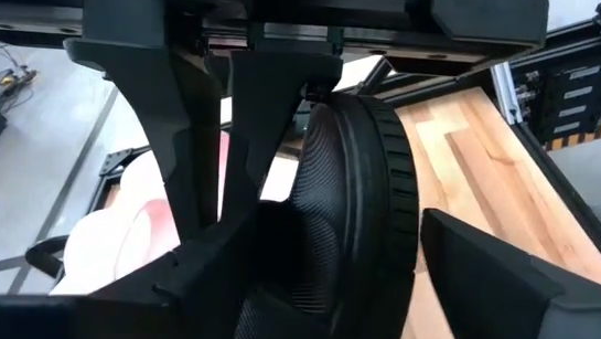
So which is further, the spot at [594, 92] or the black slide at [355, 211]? spot at [594, 92]
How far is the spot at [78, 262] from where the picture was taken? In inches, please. 14.1
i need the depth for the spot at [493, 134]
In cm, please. 54.6
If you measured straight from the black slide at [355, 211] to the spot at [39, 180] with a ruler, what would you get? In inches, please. 119.1
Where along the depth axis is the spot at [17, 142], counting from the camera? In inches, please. 117.4
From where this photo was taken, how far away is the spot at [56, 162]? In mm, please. 2609
